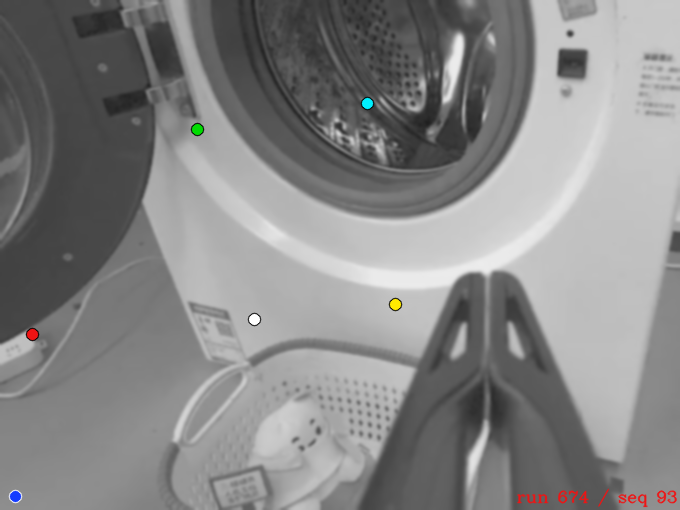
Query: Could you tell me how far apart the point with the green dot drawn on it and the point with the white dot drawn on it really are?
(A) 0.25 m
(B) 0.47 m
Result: A
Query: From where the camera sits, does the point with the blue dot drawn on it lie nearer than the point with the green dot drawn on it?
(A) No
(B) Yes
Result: A
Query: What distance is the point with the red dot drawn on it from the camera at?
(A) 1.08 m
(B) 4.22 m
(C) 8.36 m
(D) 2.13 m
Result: A
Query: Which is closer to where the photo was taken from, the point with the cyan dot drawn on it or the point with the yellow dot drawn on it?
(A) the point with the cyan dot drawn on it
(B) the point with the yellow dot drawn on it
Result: B
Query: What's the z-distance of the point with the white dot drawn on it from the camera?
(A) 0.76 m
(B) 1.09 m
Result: A
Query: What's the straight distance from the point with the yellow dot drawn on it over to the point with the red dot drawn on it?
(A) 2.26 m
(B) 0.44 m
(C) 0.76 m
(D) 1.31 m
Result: C
